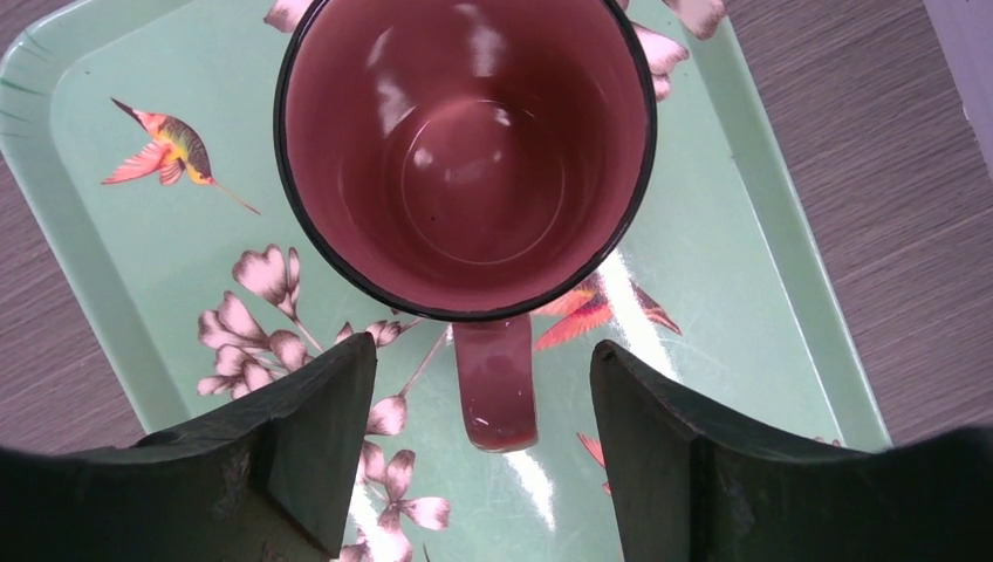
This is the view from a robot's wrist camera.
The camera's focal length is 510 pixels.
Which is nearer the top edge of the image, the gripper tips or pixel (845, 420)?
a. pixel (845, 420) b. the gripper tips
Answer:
b. the gripper tips
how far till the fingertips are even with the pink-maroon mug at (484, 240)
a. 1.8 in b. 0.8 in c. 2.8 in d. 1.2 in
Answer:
c. 2.8 in
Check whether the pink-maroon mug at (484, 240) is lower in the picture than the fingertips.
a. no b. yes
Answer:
a. no
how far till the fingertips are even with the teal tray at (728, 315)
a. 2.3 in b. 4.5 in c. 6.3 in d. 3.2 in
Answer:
a. 2.3 in
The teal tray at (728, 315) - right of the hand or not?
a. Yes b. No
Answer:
a. Yes
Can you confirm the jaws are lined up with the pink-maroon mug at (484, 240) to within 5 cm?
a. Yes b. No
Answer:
a. Yes
